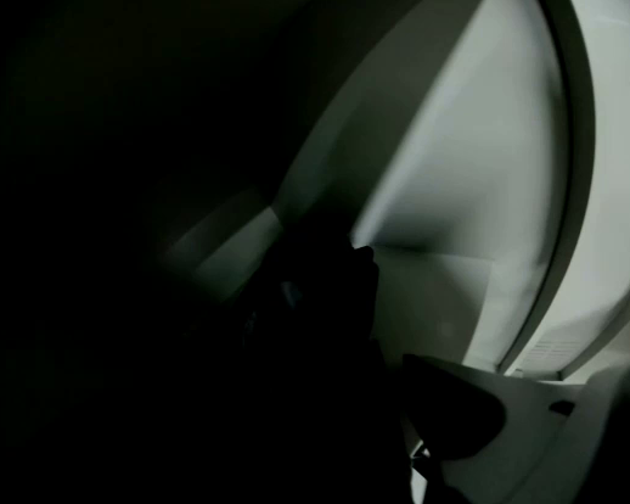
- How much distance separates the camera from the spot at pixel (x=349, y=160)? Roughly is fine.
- About 18 centimetres
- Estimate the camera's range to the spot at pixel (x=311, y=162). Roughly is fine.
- About 21 centimetres
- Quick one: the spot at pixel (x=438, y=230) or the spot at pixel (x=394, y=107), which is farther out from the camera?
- The spot at pixel (x=438, y=230)
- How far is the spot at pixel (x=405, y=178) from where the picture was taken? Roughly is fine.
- About 15 centimetres
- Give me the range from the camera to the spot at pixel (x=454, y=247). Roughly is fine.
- About 15 centimetres
